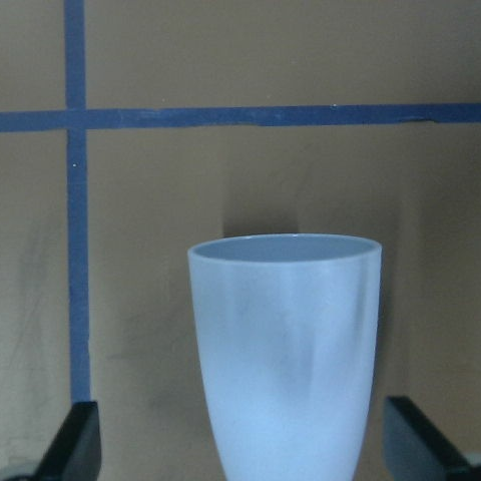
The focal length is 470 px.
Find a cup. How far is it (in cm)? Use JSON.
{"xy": [285, 303], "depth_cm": 16.5}
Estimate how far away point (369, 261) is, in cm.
18.3
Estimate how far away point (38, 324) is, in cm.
23.4
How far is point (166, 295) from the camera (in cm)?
23.5
